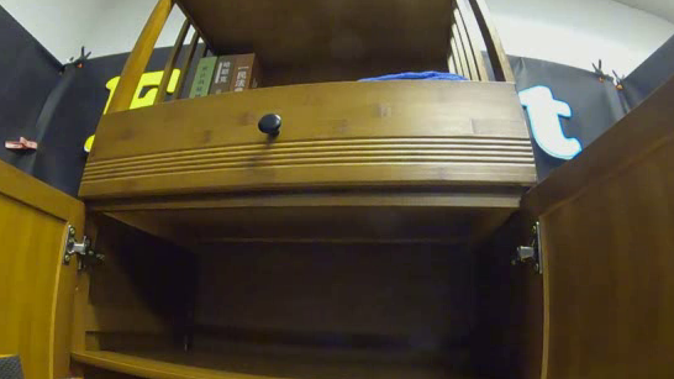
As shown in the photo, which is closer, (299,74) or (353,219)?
(353,219)

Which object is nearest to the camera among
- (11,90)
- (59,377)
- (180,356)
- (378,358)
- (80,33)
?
(59,377)

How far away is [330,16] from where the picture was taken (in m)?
0.788

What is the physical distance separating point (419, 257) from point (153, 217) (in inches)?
18.54

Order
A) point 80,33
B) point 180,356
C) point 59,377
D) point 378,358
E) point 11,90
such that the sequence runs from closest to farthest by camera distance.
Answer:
point 59,377, point 180,356, point 378,358, point 11,90, point 80,33

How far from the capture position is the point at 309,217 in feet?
1.584

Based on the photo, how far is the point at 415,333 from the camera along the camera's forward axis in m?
0.657

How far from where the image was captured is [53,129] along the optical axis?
3.223 ft

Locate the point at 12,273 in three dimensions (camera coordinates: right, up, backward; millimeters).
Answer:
(-354, -89, -317)

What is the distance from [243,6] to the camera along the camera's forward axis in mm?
762

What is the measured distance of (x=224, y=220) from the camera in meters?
0.513

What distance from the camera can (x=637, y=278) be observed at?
19.2cm

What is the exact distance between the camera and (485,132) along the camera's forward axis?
40.6 cm

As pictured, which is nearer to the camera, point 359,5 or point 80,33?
point 359,5

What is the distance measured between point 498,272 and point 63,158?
1127 mm

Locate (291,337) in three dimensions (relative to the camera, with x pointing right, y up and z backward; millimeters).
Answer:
(-82, -308, -677)

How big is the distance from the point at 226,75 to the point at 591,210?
0.735 m

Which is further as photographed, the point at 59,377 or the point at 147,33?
the point at 147,33

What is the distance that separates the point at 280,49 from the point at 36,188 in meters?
0.680

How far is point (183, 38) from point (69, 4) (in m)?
1.479

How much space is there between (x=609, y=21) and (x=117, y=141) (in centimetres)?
242.6

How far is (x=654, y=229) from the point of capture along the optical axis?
0.598ft

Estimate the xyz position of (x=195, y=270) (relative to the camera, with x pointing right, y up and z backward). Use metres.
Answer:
(-0.288, -0.183, -0.751)
